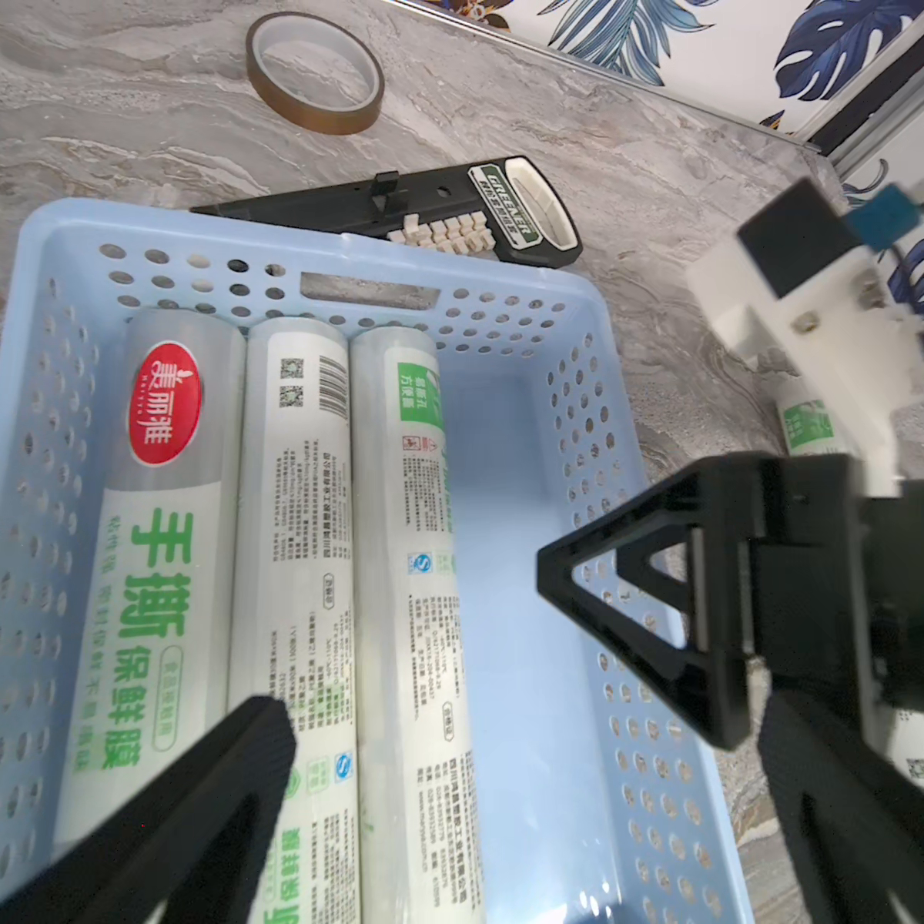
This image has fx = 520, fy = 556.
Query: What's the approach distance from the fingertips to the light-blue basket at [608, 838]? [centimetres]
Result: 9.0 centimetres.
Query: After a 10 centimetres push forward along its pointing axis, is the end effector still shy of the roll at [418, 794]? Write 1 for yes and 0 for no.
Result: 0
Query: how far should the hand go to the side and up or down to be in front of the roll at [418, 794]
[centimetres]
Result: Left: 4.5 centimetres, down: 12.6 centimetres.
Query: For a straight-on approach to the light-blue basket at [608, 838], what lateral and vertical repositioning does the gripper need first? [centimetres]
Result: Right: 4.1 centimetres, down: 20.8 centimetres.
